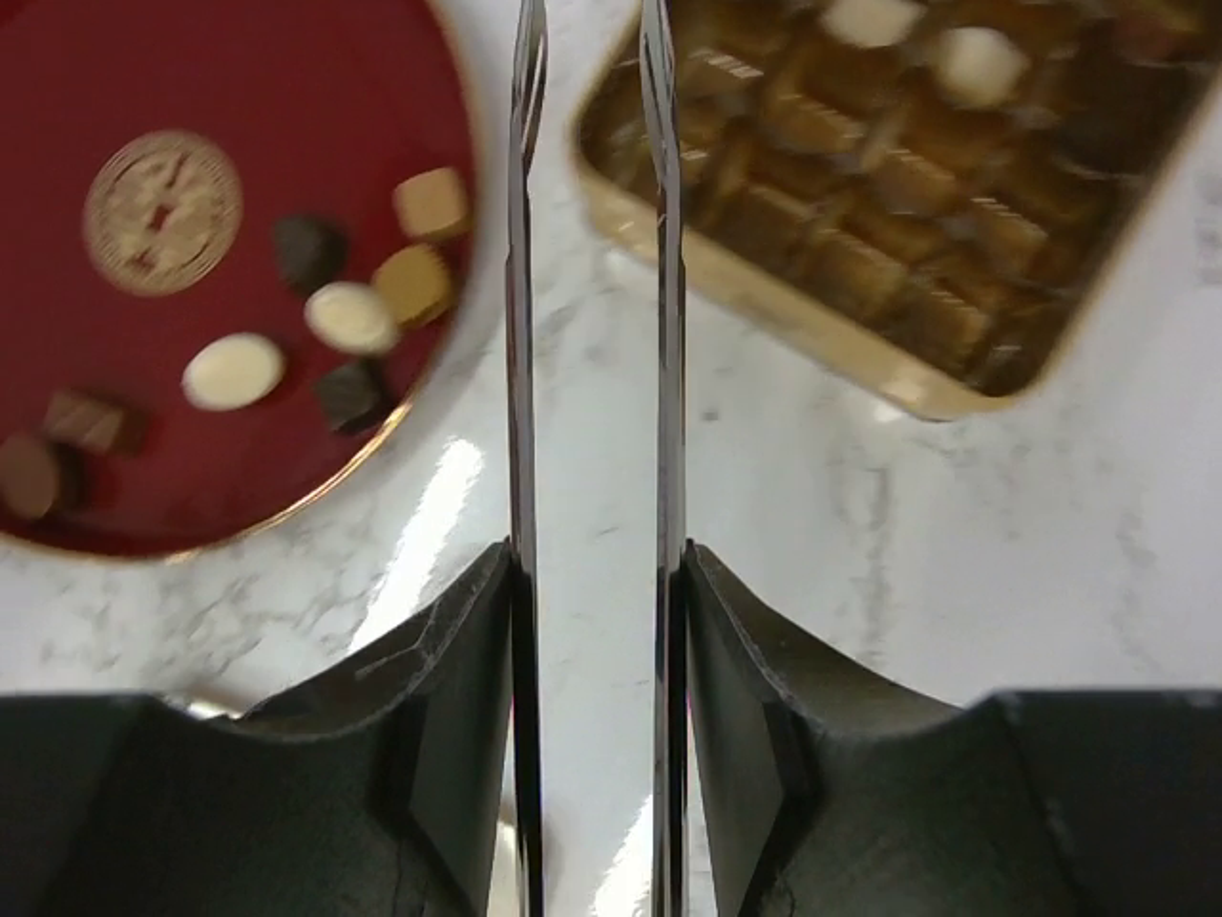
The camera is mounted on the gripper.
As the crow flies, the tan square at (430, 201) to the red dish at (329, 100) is 7.2 cm.
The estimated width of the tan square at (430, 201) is 2.9 cm.
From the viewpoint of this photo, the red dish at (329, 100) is 32.0 cm away.
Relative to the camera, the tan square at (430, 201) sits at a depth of 30.3 cm.
